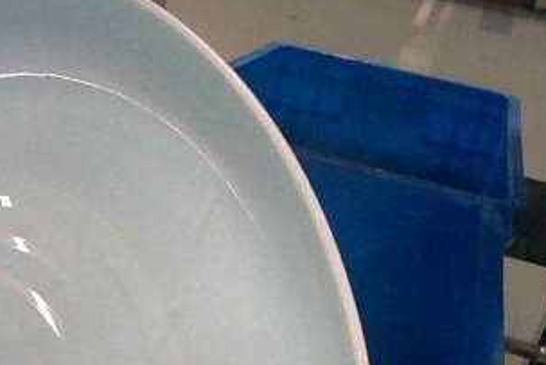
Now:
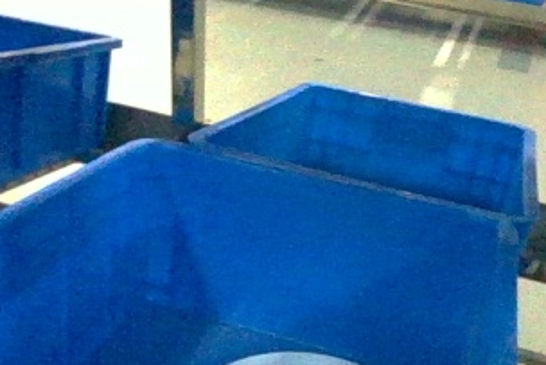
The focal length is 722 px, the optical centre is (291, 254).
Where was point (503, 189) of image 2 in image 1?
[485, 162]
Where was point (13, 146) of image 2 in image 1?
out of view
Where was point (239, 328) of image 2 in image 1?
hidden
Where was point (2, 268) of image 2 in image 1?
out of view
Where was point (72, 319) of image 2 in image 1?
out of view
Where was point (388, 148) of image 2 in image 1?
[363, 115]
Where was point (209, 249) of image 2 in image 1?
hidden
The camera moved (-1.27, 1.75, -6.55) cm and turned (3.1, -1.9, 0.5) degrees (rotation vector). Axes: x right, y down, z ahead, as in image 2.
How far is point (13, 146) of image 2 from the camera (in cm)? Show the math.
Same point in image 1: out of view, so can't triangulate
Estimated depth ≈ 95.9 cm
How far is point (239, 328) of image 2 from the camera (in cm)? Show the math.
Same point in image 1: hidden, so can't triangulate
Estimated depth ≈ 67.4 cm
